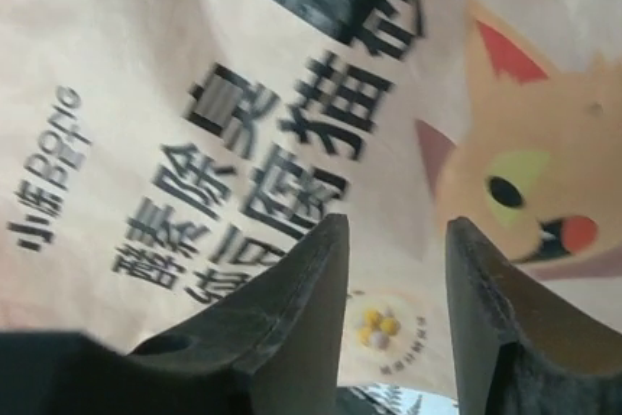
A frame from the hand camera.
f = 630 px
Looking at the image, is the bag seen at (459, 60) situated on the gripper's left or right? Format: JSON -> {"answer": "right"}
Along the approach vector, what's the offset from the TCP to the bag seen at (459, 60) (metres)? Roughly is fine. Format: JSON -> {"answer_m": 0.04}
